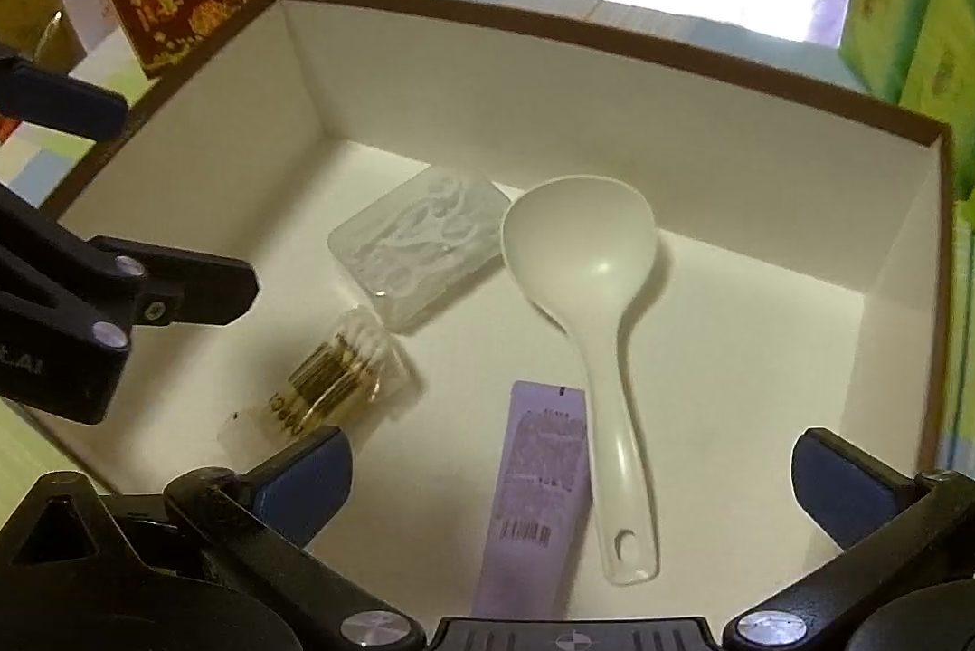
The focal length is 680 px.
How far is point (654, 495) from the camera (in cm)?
27.2
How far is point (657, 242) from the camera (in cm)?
32.0
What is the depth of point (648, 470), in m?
0.28
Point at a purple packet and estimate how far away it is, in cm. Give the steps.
Location: (534, 496)
Edges: (494, 497), (587, 514)
Apparent size = √((587 − 494)² + (514 − 497)²) = 95 px
Physical size ≈ 3.7 cm
Distance from the camera = focal length × physical size / apparent size = 680 × 3.7 / 95 = 26.5 cm
